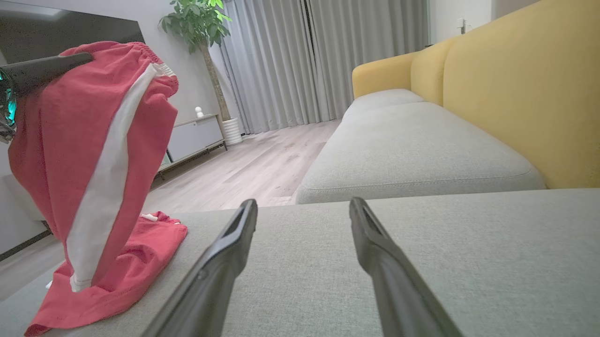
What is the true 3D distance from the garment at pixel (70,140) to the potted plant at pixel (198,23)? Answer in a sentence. The actual distance between the garment at pixel (70,140) and the potted plant at pixel (198,23) is close to 3348 millimeters.
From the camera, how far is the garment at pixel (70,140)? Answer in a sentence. The distance from the camera to the garment at pixel (70,140) is 213 millimeters.
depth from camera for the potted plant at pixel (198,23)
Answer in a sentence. Measured from the camera, the potted plant at pixel (198,23) is 2744 millimeters away.
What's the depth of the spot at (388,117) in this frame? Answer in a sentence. The camera is separated from the spot at (388,117) by 1026 millimeters.
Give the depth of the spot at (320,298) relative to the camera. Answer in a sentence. The spot at (320,298) is at a depth of 227 millimeters.
